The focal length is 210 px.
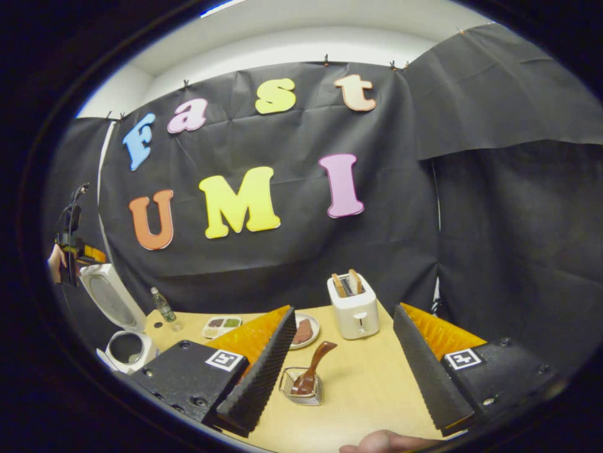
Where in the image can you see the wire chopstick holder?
(303, 385)

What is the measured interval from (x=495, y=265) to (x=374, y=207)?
605 mm

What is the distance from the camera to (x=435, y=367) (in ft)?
0.16

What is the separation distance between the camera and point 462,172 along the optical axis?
61.0cm

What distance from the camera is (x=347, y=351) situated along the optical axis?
455 mm

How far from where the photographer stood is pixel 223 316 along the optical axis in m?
0.73

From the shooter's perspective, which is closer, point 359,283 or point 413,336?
point 413,336

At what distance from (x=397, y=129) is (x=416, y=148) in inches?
5.92

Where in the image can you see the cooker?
(127, 348)

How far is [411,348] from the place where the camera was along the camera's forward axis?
0.269 feet

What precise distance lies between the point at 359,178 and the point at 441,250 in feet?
1.89

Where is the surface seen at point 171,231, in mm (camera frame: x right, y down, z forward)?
(-647, 24, 838)

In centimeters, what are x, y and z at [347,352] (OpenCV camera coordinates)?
(11.0, 40.0, 45.1)

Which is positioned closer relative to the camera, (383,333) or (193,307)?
(383,333)

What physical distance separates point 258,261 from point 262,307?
0.848ft

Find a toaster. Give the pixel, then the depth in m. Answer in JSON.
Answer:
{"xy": [353, 305], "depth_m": 0.480}

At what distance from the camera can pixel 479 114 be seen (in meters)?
0.40

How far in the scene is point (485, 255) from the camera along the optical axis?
1.752ft

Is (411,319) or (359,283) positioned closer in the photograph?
(411,319)

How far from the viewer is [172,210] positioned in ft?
2.74
